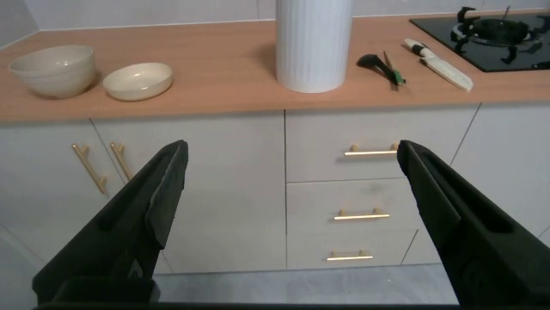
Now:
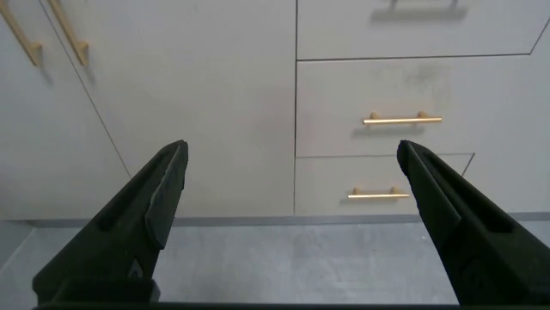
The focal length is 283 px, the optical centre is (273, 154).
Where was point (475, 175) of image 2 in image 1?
[422, 243]
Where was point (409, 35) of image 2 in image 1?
[362, 169]
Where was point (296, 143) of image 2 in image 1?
[286, 226]
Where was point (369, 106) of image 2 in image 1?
[338, 205]
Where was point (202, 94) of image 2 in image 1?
[216, 200]
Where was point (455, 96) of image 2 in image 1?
[399, 198]
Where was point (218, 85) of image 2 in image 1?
[228, 195]
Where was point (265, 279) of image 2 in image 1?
out of view
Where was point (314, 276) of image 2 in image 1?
out of view
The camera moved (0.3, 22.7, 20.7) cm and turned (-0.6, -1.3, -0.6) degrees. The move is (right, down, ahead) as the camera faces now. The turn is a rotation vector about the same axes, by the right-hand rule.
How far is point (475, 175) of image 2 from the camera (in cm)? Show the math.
Same point in image 1: (422, 243)
Lens distortion: small
With the camera's turn undone = (422, 243) rotated by (0.6, 1.3, 0.6) degrees = (429, 242)
Parallax in y = 242 - 175 = 67 px
Pixels from centre = 242 - 154 = 88 px
Depth = (focal length × move down - pixels from centre × move ahead) / parallax = (283 × 22.7 - 88 × 20.7) / 67 = (6424.1 - 1821.6) / 67 = 4602.5 / 67 = 68.7 cm
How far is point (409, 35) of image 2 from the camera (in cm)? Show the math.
Same point in image 1: (362, 169)
Lens distortion: small
With the camera's turn undone = (362, 169) rotated by (0.6, 1.3, 0.6) degrees = (369, 167)
Parallax in y = 167 - 35 = 132 px
Pixels from centre = 167 - 154 = 13 px
Depth = (focal length × move down - pixels from centre × move ahead) / parallax = (283 × 22.7 - 13 × 20.7) / 132 = (6424.1 - 269.1) / 132 = 6155 / 132 = 46.6 cm
